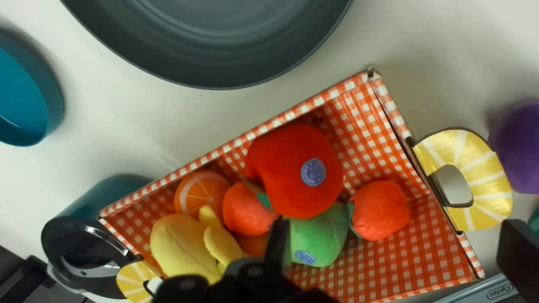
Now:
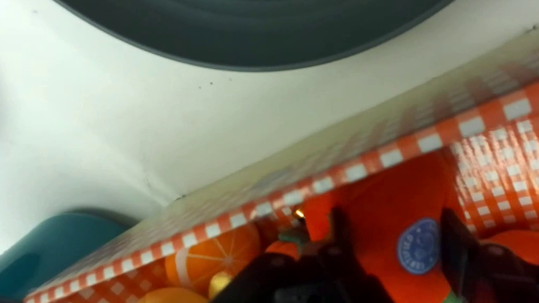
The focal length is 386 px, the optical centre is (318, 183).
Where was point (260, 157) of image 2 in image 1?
[231, 138]
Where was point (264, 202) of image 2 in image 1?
[215, 151]
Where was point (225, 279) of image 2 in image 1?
[208, 209]
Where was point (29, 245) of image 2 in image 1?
[92, 194]
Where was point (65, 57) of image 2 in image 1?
[117, 80]
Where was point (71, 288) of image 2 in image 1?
[125, 202]
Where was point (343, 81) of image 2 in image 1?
[274, 93]
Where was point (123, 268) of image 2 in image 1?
[151, 188]
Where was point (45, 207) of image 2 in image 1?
[98, 174]
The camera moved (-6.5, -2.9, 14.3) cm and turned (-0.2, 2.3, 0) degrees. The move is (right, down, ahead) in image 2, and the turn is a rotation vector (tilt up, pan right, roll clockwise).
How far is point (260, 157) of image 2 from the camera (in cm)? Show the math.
Same point in image 1: (231, 138)
Lens distortion: small
With the camera's turn undone = (231, 138) rotated by (0.2, -2.3, 0) degrees = (215, 136)
Disparity in x = 215 - 260 = -45 px
Pixels from centre = 215 - 318 = -103 px
Depth = (focal length * move right - pixels from centre * move ahead) / disparity = (386 * (-6.5) - (-103) * 14.3) / (-45) = (-2509 - (-1472.9)) / (-45) = -1036.1 / (-45) = 23.0 cm
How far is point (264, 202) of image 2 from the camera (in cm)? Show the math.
Same point in image 1: (215, 151)
Lens distortion: small
With the camera's turn undone = (215, 151) rotated by (0.2, -2.3, 0) degrees = (198, 149)
Disparity in x = 198 - 264 = -66 px
Pixels from centre = 198 - 318 = -120 px
Depth = (focal length * move right - pixels from centre * move ahead) / disparity = (386 * (-6.5) - (-120) * 14.3) / (-66) = (-2509 - (-1716)) / (-66) = -793 / (-66) = 12.0 cm
